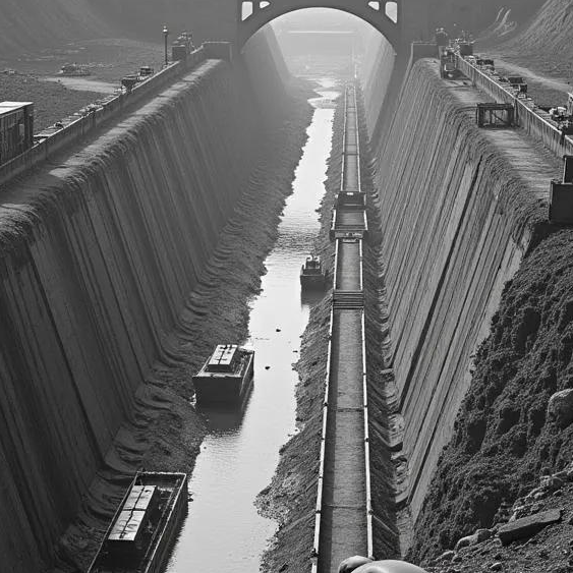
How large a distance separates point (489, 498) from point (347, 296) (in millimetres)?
31631

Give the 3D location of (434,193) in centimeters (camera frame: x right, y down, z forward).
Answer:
(591, -371, 6135)

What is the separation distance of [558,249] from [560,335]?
17.9ft

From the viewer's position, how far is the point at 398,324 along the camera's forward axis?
175 ft

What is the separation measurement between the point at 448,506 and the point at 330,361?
1973 centimetres

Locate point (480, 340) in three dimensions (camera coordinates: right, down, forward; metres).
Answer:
(4.66, 1.29, 36.80)

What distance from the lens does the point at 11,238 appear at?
130 feet

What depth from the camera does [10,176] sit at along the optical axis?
49050mm

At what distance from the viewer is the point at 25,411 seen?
35598mm

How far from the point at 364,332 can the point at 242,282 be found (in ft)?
49.5

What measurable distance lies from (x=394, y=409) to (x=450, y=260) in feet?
19.3

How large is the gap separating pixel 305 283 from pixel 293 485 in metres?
25.9

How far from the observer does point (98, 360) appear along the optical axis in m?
43.6

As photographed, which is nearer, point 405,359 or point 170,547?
point 170,547

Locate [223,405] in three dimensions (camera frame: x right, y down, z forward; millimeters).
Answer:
(-1989, 3751, 48404)

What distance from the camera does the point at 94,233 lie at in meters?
49.7

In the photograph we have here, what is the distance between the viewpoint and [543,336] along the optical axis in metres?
31.6

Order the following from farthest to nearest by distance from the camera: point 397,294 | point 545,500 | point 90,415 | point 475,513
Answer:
point 397,294, point 90,415, point 475,513, point 545,500

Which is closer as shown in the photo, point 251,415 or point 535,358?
point 535,358

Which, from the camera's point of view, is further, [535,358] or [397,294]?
[397,294]

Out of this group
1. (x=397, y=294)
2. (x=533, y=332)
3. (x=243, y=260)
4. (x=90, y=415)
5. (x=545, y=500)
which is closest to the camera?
(x=545, y=500)

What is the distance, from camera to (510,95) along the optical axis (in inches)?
2562

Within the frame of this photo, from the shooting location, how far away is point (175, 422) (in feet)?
150
